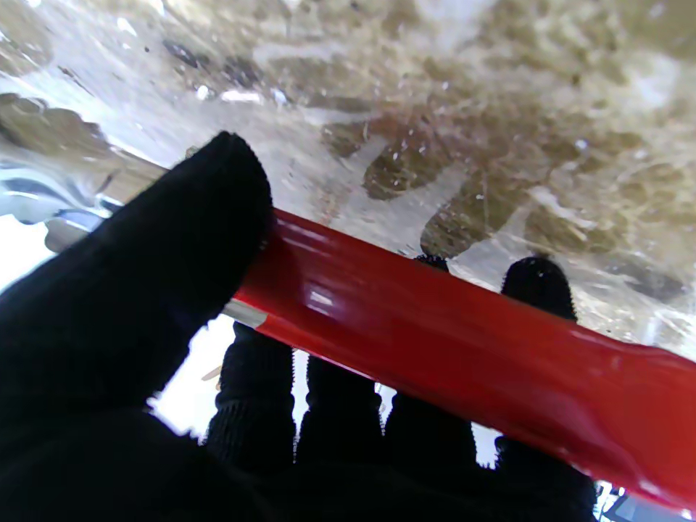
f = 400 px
If I'm looking through this camera, how far away is the spot at pixel x=51, y=344?
(a) 0.05 m (b) 0.09 m (c) 0.18 m (d) 0.03 m
a
If I'm looking through this camera, how far away is the spot at pixel x=678, y=71?
(a) 0.03 m (b) 0.09 m (c) 0.05 m (d) 0.15 m
c
If I'm looking through this camera, how far away is the spot at pixel x=244, y=88?
(a) 0.05 m (b) 0.21 m (c) 0.41 m (d) 0.10 m
d
If I'm looking through this camera, how far away is the spot at pixel x=476, y=315?
(a) 0.09 m (b) 0.05 m
a
If I'm looking through this camera, how far away is the spot at pixel x=608, y=241?
(a) 0.05 m (b) 0.20 m (c) 0.09 m
c
If I'm looking through this camera, how far away is the spot at pixel x=638, y=213?
(a) 0.04 m (b) 0.08 m (c) 0.02 m (d) 0.17 m
b
How far is the spot at pixel x=476, y=315 to the spot at pixel x=678, y=71?
(a) 0.11 m (b) 0.06 m
b
What's the 3D distance the spot at pixel x=472, y=349 to the spot at pixel x=244, y=88?
(a) 0.09 m (b) 0.04 m (c) 0.18 m (d) 0.02 m
a
